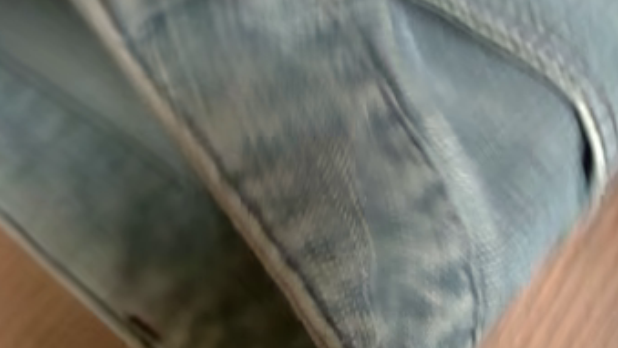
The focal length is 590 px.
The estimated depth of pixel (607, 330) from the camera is 0.24 m.
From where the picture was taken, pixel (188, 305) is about 0.21 m away.
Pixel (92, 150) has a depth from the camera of 0.20 m.
